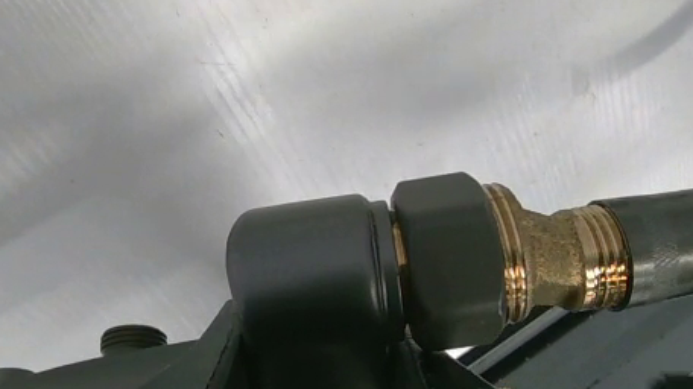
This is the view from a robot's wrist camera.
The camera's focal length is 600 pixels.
Length of the small dark nut at (444, 213)? Measure in millimetres.
That's around 34 millimeters.

Can you estimate how wide the small dark nut at (444, 213) actually is? Measure in millimetres.
I'd put it at 18 millimeters.

The brass connector at (566, 259) to the small dark nut at (444, 213), how far? Measure in millimetres.
Just about 27 millimeters.

Say the depth of the small dark nut at (444, 213). Measure in millimetres.
Estimated at 117 millimeters.

